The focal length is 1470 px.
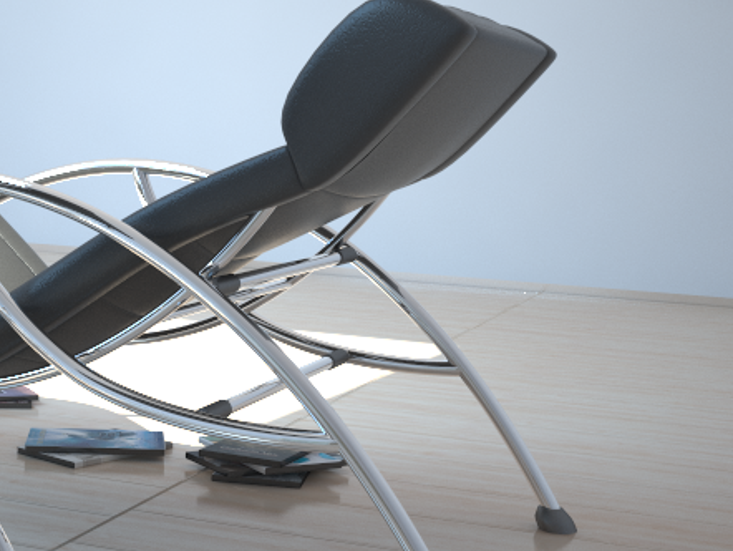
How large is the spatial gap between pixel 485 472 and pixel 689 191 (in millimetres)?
3732

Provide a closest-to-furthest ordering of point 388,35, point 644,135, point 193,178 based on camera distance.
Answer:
point 388,35 → point 193,178 → point 644,135

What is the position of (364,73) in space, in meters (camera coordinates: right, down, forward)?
(-0.01, -0.29, 2.14)

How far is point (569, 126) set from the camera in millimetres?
6902

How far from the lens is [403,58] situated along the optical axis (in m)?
2.12

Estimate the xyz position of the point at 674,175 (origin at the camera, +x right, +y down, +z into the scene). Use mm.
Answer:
(1362, -446, 6788)

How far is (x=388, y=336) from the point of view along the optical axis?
5.33 meters

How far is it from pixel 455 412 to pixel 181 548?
1.51 metres

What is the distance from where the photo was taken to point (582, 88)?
22.5 ft

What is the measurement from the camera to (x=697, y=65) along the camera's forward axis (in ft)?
22.0

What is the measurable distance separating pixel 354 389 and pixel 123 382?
26.1 inches

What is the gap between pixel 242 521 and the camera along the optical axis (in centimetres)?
279

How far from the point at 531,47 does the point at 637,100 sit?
4.36 m

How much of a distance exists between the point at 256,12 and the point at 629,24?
5.88ft

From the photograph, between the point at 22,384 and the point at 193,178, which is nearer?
the point at 22,384

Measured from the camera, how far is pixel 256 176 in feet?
7.27

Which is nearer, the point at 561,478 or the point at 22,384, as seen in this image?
the point at 22,384

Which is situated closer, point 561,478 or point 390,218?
point 561,478

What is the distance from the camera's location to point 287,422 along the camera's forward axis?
373 cm

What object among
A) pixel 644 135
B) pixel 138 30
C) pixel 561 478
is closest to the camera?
pixel 561 478

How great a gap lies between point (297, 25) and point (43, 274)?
5.02 meters

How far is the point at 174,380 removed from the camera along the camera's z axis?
4211 millimetres

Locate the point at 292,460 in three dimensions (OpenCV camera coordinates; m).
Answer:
(-0.16, 0.39, 3.12)
